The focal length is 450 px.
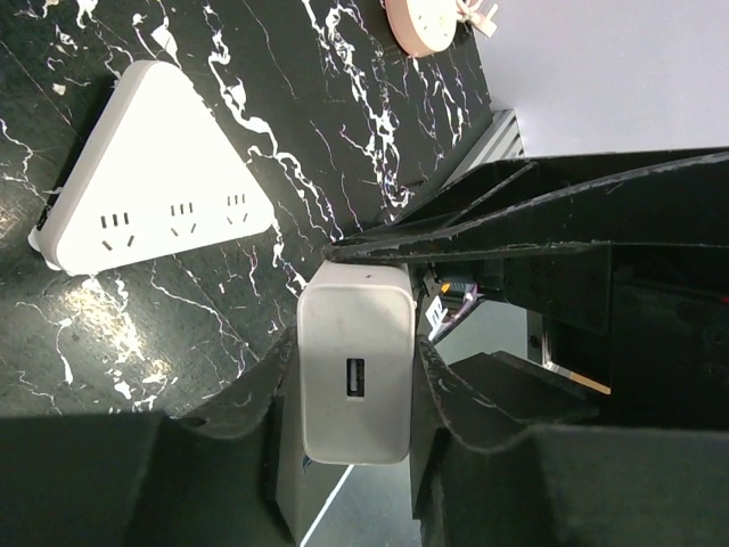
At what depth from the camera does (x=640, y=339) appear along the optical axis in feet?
0.457

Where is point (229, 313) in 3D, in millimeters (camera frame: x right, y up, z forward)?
(-111, -29, 361)

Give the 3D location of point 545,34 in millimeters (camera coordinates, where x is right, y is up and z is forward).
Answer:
(247, 336, 608)

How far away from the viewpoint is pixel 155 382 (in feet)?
1.049

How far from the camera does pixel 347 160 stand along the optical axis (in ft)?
1.468

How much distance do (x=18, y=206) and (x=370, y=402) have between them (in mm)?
250

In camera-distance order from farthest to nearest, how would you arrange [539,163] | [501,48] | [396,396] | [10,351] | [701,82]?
[501,48]
[701,82]
[10,351]
[539,163]
[396,396]

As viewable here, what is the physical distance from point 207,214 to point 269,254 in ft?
0.290

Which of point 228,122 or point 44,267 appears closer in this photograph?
point 44,267

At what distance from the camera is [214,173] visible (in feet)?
0.989

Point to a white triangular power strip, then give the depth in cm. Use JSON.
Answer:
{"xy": [161, 184], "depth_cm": 27.4}

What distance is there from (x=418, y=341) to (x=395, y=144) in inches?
16.09

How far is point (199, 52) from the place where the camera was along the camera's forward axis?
0.323m

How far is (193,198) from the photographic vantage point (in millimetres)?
293

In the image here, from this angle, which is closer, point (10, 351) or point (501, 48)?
point (10, 351)

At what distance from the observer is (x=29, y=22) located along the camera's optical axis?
248 mm

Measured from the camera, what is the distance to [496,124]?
69.8cm

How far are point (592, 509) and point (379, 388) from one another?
7.4cm
